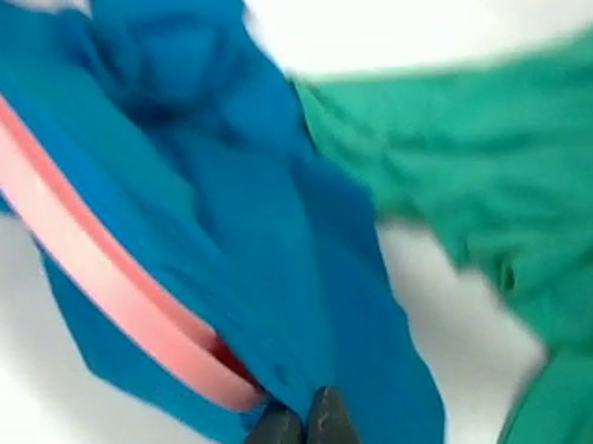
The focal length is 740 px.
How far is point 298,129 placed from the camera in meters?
0.418

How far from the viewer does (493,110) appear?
411 mm

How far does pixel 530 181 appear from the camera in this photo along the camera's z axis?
0.386 m

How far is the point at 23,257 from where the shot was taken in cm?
41.8

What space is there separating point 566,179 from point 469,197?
5.2 centimetres

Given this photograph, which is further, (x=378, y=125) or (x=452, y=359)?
(x=378, y=125)

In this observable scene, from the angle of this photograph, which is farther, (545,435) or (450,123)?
(450,123)

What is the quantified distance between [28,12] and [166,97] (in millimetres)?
83

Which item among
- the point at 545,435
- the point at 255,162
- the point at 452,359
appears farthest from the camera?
the point at 255,162

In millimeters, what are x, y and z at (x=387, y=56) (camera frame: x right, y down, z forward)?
(55, -98, 453)

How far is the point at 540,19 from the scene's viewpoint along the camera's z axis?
17.87 inches

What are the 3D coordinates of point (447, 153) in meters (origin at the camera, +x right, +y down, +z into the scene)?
(0.083, -0.037, 0.406)

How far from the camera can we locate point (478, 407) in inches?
13.70

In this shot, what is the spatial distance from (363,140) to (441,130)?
0.142 ft

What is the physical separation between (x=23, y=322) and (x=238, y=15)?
217 mm

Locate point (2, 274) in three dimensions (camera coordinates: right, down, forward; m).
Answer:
(-0.162, 0.029, 0.414)

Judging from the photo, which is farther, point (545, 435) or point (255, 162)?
point (255, 162)

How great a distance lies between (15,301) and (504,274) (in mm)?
260

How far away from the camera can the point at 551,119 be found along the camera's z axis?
1.321 ft

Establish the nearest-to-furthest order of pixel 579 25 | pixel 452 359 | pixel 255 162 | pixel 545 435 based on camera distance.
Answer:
pixel 545 435 < pixel 452 359 < pixel 255 162 < pixel 579 25

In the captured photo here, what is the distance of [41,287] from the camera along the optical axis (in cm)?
40.7

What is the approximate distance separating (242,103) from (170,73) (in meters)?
0.041

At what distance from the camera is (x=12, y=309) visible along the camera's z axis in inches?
15.87
